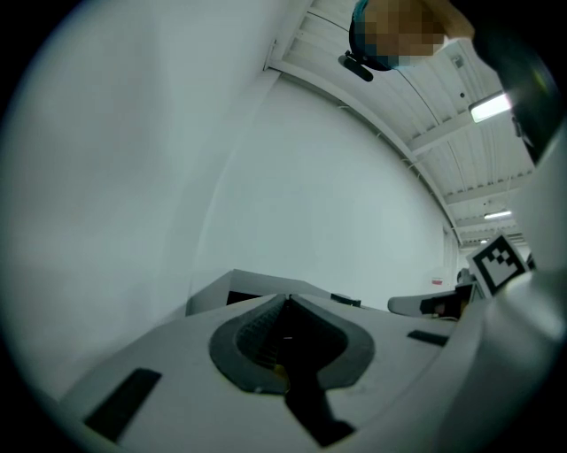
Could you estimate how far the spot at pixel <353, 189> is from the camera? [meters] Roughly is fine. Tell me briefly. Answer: The estimated depth of the spot at pixel <353, 189> from the camera is 1.00 m.
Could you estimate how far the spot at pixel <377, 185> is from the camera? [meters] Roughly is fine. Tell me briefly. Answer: The estimated depth of the spot at pixel <377, 185> from the camera is 1.16 m.
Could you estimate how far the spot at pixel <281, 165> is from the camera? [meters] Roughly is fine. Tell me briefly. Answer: The estimated depth of the spot at pixel <281, 165> from the camera is 0.80 m.
